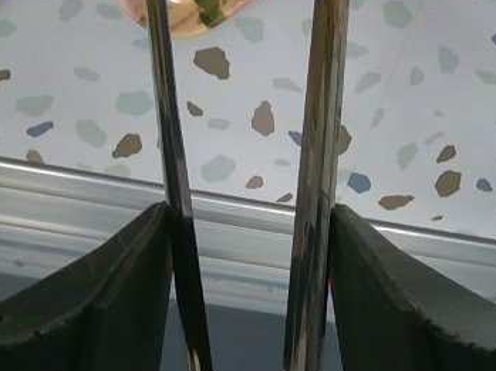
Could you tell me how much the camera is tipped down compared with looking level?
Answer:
51°
